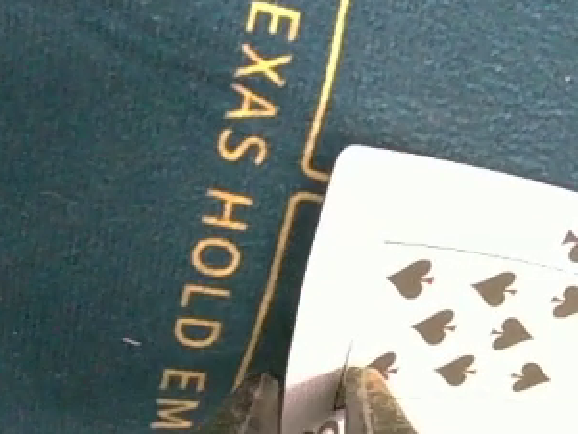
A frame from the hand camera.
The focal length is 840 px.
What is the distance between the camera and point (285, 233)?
0.147 meters
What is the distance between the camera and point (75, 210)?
0.140 meters
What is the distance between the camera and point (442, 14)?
0.137 meters
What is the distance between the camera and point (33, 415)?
0.155 meters
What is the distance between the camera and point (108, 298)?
0.146 meters
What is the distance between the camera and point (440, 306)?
0.156 meters
